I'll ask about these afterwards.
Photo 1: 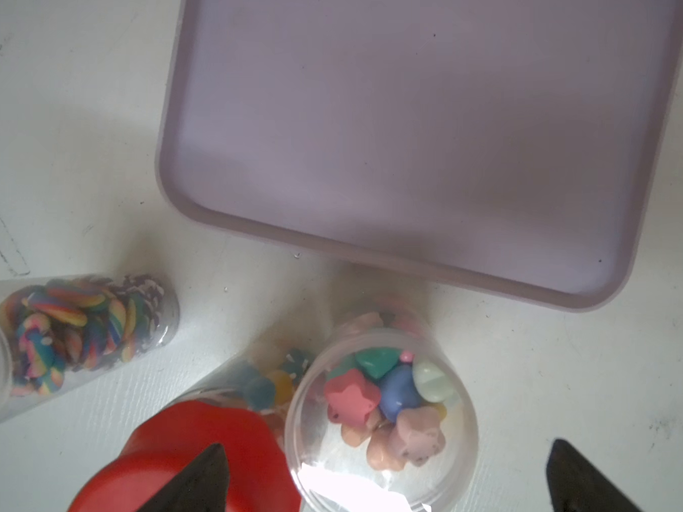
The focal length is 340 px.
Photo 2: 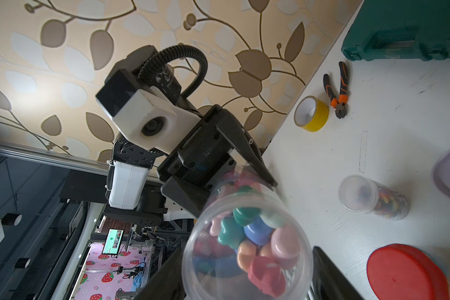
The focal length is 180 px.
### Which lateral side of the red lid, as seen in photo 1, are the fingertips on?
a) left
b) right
b

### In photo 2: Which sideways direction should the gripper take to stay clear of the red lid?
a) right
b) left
b

